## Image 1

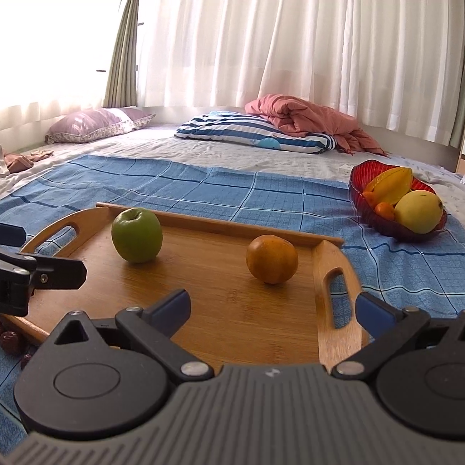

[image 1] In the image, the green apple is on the left.
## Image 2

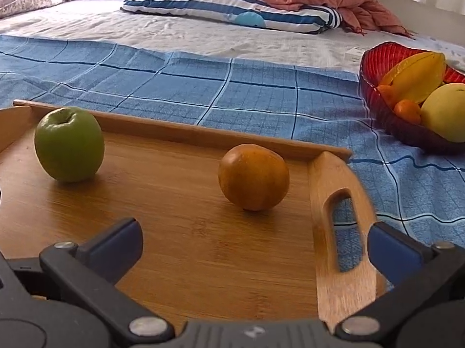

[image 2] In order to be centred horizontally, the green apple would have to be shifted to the right.
